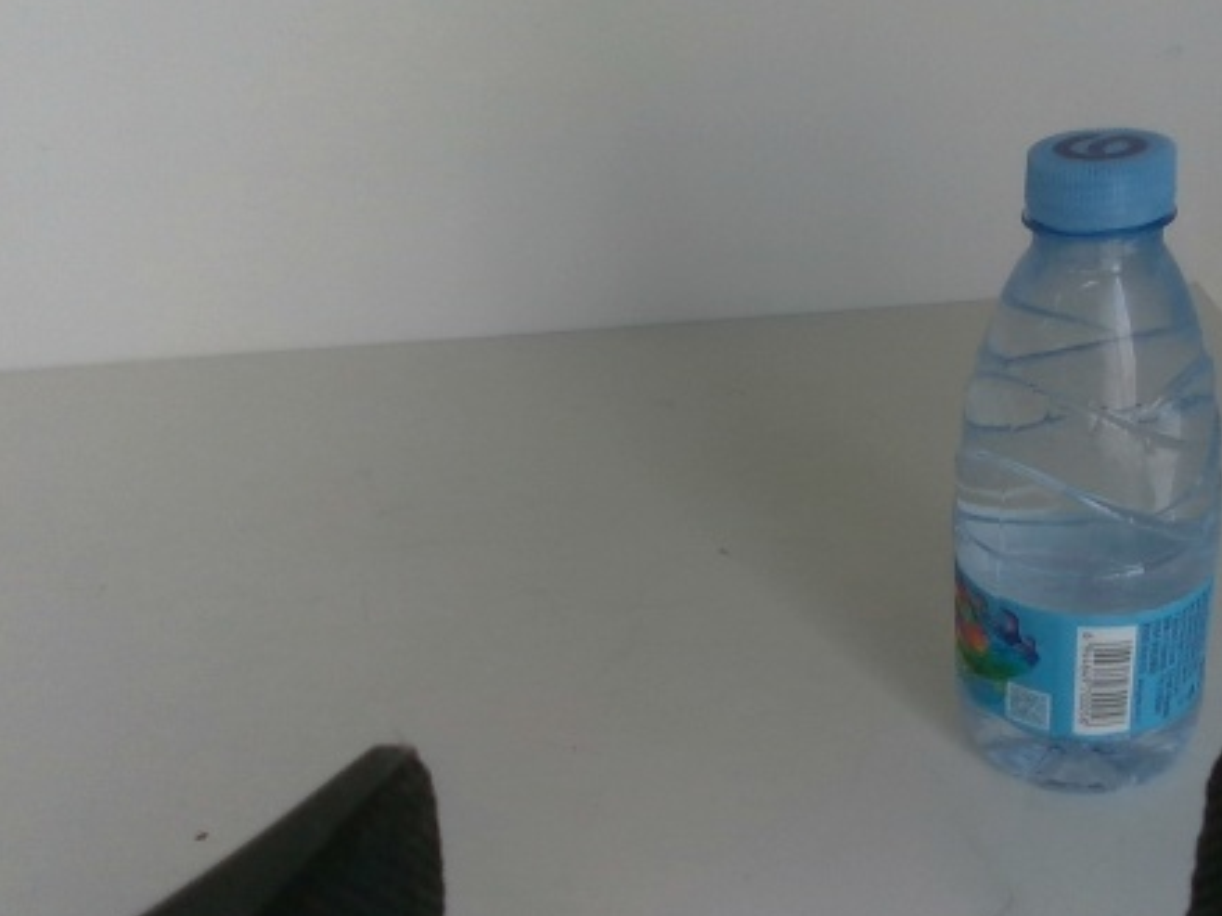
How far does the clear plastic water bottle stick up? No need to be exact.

17 cm

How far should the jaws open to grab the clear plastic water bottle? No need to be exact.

6 cm

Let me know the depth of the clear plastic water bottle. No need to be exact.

30 cm

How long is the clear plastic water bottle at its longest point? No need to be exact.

17 cm

